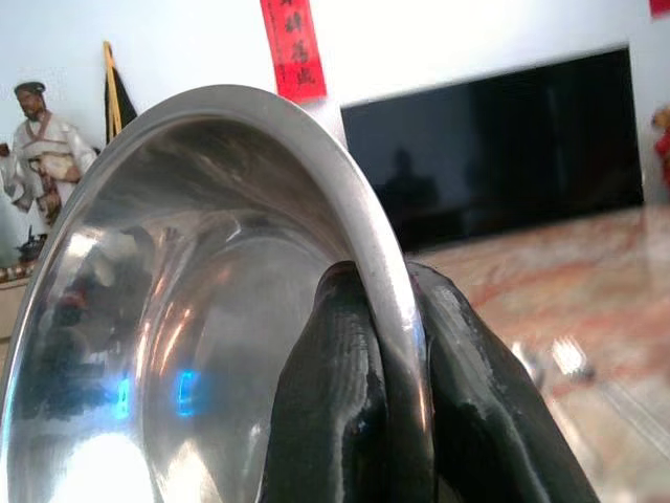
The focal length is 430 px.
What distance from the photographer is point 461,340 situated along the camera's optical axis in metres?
0.06

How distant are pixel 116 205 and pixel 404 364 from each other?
123mm

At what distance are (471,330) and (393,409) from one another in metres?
0.02

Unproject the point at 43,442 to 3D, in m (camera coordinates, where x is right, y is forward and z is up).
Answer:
(-0.101, 0.147, -0.068)

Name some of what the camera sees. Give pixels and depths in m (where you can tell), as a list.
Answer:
- dark TV screen (503, 147)
- bowl (190, 315): 0.159 m
- figurine (42, 147)

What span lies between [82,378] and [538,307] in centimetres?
67.5

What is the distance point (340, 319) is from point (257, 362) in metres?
0.08

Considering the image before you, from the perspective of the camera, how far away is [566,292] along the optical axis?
2.385ft

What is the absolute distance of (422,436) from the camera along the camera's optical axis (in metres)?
0.06

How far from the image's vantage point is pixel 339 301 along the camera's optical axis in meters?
0.07

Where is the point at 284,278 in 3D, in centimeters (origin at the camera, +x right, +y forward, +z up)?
(-1.6, 13.4, -1.0)

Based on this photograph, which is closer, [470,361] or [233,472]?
[470,361]

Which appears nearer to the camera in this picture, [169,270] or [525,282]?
[169,270]

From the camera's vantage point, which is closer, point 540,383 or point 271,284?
point 271,284

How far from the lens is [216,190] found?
0.446 ft

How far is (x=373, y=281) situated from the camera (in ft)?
0.22

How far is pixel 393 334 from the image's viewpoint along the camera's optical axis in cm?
6.4

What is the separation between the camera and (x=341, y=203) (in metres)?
0.07
